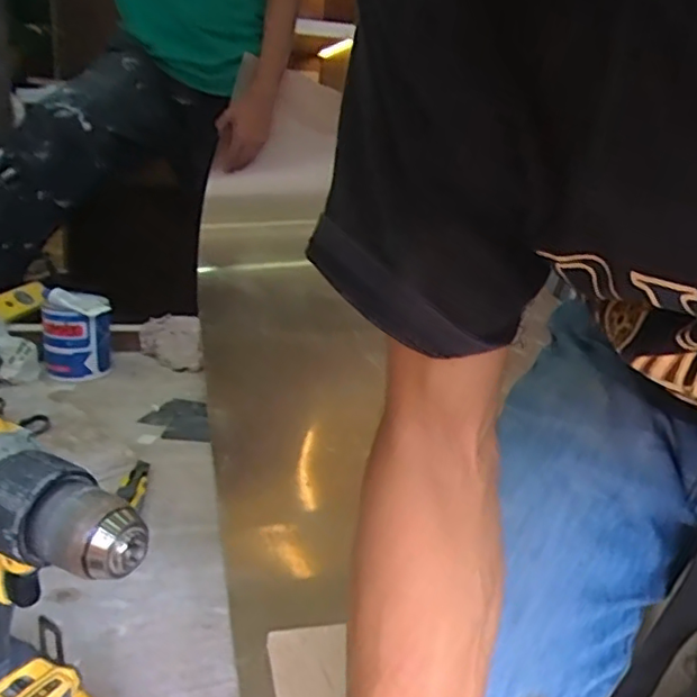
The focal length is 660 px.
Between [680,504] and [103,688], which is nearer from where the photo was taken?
[680,504]

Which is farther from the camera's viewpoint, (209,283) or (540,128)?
(209,283)

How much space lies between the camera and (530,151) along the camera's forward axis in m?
0.23

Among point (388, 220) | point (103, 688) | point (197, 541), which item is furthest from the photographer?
point (197, 541)

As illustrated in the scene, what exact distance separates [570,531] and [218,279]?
1149 mm

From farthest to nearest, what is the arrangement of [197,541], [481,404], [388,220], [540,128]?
[197,541]
[481,404]
[388,220]
[540,128]

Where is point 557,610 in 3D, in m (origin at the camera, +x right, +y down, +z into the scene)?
(0.123, 0.154, 0.391)

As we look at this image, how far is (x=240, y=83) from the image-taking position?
155.7 cm

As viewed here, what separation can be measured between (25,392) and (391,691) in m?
0.90

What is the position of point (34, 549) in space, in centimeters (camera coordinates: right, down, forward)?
(-15.7, 10.0, 33.2)

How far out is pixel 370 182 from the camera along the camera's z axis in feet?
0.93

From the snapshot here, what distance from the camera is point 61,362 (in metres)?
1.08

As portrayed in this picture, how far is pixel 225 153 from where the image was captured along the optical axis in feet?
5.27

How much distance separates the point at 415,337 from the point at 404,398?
2.46 inches

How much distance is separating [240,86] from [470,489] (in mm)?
1440

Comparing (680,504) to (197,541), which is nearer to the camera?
(680,504)

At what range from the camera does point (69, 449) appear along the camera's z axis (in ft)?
2.73

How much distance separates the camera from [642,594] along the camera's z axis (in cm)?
42.8

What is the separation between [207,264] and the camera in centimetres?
146.5

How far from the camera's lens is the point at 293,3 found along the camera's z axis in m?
1.65

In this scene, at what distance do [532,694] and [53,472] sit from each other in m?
0.29

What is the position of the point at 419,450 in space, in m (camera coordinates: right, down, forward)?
(0.036, 0.051, 0.332)

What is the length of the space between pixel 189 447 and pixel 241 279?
2.034 ft
